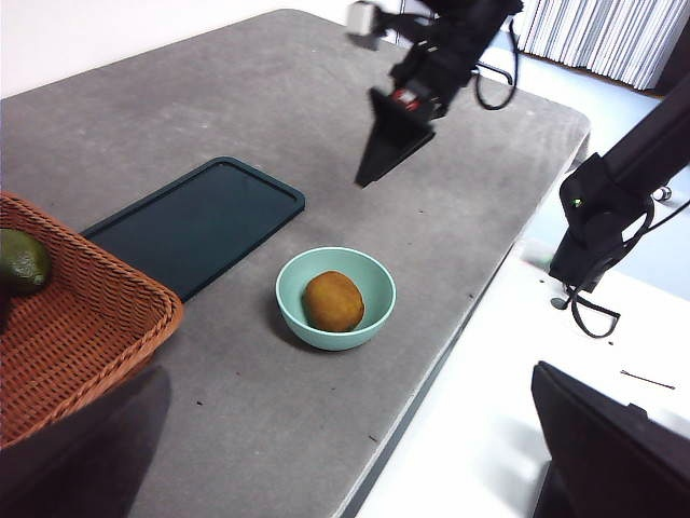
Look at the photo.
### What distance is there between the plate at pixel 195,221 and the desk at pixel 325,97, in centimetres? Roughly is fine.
Best guess: 41cm.

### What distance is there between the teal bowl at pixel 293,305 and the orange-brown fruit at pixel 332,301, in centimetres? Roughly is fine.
Best guess: 5cm.

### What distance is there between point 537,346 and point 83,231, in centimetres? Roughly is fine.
Best guess: 53cm.

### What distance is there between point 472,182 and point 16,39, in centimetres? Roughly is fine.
Best guess: 74cm.

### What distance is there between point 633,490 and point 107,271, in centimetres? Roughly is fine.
Best guess: 47cm.

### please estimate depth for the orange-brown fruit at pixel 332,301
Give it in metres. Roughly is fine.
Approximately 0.49m.

